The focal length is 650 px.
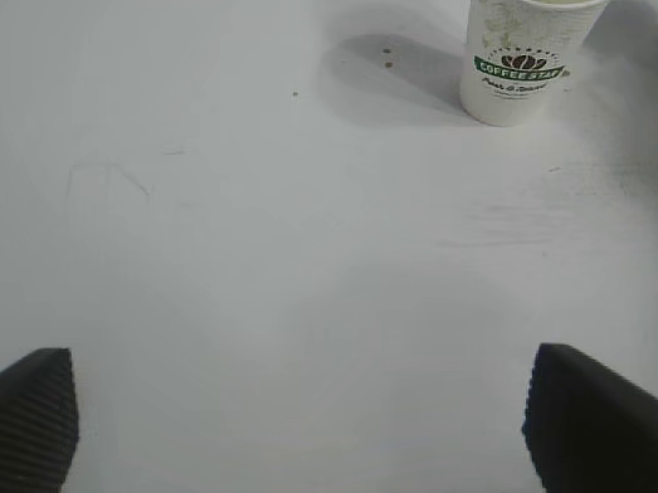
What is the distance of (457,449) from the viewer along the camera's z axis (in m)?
0.361

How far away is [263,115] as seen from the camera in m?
0.473

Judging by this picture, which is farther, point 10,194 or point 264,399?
point 10,194

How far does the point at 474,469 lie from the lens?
35.6 centimetres

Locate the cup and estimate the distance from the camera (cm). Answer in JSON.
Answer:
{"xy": [541, 30], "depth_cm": 38.8}

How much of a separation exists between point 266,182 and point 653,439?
373 millimetres

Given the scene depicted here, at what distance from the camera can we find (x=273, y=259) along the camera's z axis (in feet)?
1.362

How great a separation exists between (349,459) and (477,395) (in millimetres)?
82

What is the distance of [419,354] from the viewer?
387 mm

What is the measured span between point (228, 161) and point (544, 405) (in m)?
0.361

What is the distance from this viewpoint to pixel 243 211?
0.432 metres

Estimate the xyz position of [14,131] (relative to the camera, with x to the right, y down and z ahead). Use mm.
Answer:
(-226, -83, 461)

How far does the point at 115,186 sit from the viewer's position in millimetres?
440

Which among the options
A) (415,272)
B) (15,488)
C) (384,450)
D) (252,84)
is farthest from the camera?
(252,84)

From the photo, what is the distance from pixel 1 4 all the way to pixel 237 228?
0.295 meters

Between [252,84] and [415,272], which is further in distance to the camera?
[252,84]

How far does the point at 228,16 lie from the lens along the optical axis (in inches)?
20.53

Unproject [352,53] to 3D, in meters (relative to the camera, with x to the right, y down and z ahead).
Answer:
(0.018, -0.150, 0.504)
